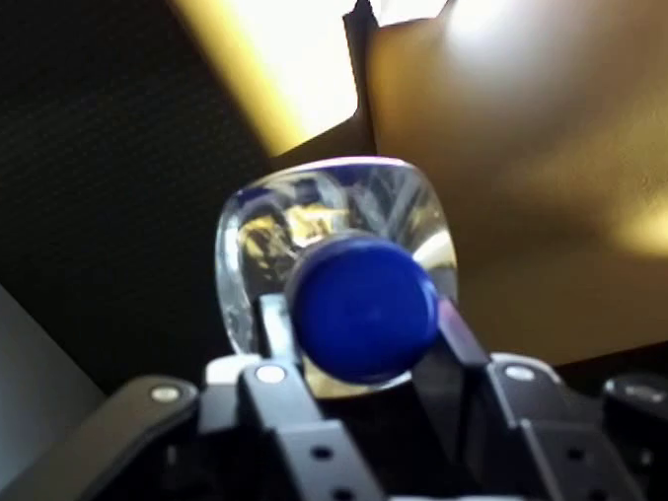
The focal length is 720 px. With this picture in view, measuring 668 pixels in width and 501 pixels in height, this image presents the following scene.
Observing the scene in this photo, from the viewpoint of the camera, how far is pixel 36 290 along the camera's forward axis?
5.526 feet

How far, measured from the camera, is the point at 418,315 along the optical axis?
158 millimetres

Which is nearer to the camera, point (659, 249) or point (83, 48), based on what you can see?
point (659, 249)

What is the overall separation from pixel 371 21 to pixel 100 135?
2.818 feet

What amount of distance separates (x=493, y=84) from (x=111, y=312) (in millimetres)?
1313

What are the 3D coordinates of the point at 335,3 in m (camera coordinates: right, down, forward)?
(0.000, -0.209, 0.628)

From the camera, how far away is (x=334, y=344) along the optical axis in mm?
158

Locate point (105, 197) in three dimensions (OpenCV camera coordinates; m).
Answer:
(-0.480, -0.112, 1.476)

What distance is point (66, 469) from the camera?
96 mm

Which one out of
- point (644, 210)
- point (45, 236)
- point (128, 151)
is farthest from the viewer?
point (45, 236)

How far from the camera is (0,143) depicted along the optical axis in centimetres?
143.1

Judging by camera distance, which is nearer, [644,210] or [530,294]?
[644,210]

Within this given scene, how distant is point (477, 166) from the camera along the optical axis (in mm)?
586

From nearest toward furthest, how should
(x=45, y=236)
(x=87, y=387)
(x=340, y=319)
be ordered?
(x=340, y=319), (x=45, y=236), (x=87, y=387)

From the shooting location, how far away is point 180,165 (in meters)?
1.39

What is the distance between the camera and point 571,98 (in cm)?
56.0

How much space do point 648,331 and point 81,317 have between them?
56.13 inches

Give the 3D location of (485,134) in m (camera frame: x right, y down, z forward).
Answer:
(0.115, -0.089, 0.589)

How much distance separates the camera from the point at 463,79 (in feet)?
2.02

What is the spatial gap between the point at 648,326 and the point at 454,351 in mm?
487

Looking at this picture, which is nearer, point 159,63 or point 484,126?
point 484,126

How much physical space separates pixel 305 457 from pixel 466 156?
20.31 inches

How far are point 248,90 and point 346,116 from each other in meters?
0.09
